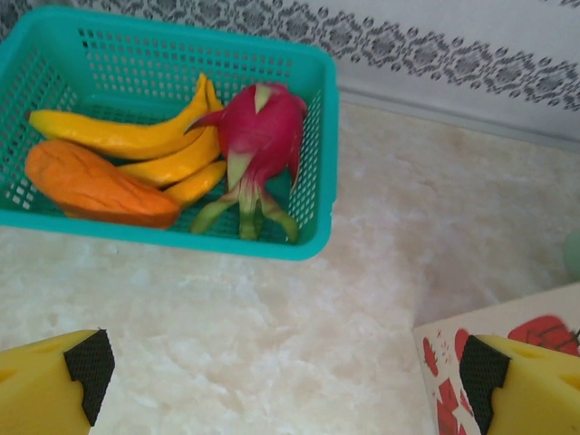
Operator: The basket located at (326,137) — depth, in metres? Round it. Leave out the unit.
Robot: 0.36
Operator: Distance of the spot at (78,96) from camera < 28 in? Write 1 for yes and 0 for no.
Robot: 1
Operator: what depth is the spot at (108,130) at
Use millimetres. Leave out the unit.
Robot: 374
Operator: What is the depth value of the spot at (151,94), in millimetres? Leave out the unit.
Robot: 467
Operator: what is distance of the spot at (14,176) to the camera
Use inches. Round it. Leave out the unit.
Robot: 15
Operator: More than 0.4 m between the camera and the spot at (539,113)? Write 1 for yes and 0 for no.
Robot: 1
